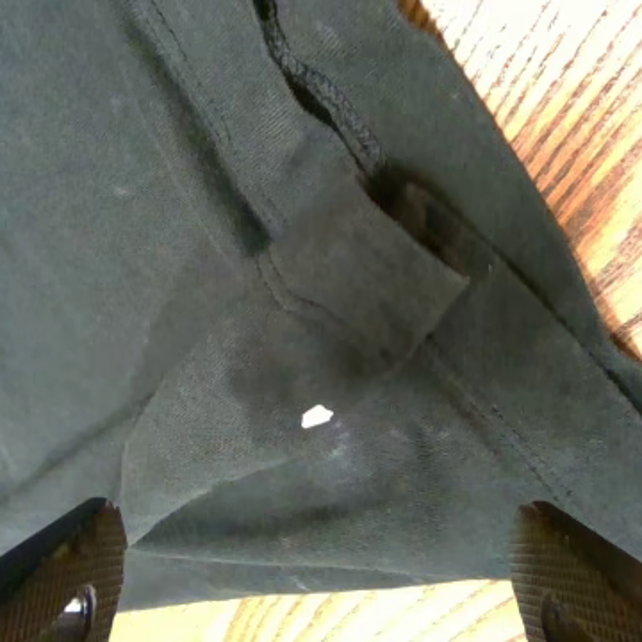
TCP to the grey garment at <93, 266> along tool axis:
81 millimetres
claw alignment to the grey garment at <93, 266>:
63 millimetres to the left; 17 millimetres up
